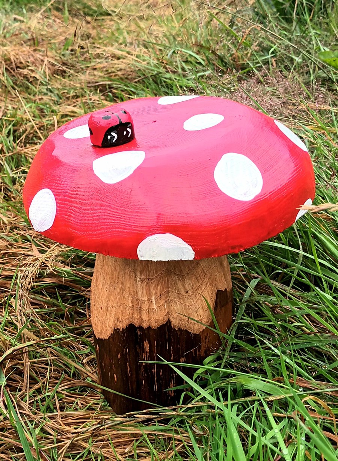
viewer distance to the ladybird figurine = 78 cm
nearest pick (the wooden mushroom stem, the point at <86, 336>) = The wooden mushroom stem
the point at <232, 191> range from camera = 74 cm
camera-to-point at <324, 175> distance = 109 cm
